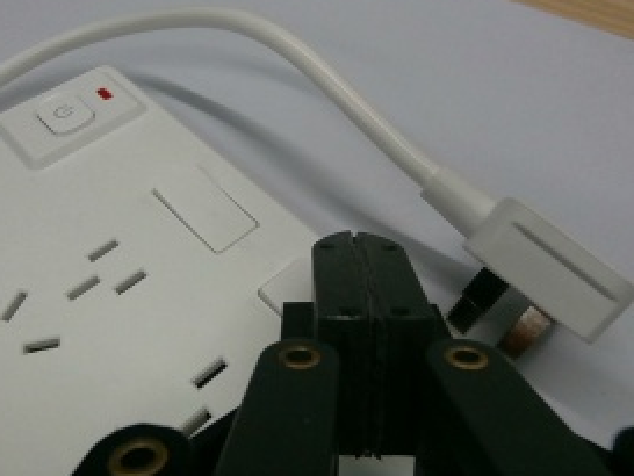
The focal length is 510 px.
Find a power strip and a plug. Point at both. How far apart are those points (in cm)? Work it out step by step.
Power strip: at (94, 261), depth: about 12.2 cm
Plug: at (577, 289), depth: about 10.9 cm
Gap in the image plane: about 11.0 cm
Depth gap = 12.2 - 10.9 = 1.3 cm
Distance = sqrt(gap in the image plane^2 + depth gap^2) = sqrt(11.0^2 + 1.3^2) = 11.1 cm
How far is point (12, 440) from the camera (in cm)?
9.8
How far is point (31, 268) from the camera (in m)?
0.121
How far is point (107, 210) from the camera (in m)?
0.131
